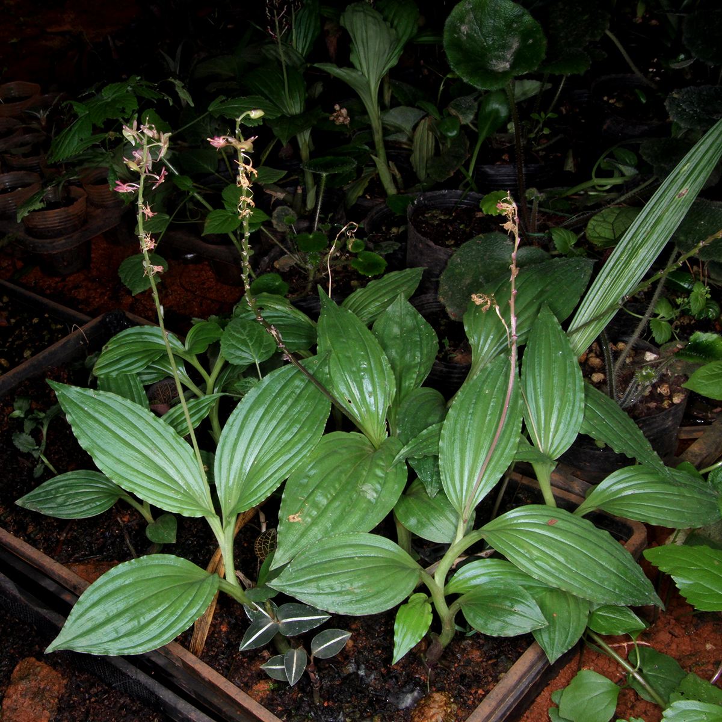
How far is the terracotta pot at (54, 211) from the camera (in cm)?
230.1
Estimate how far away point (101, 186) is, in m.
2.44
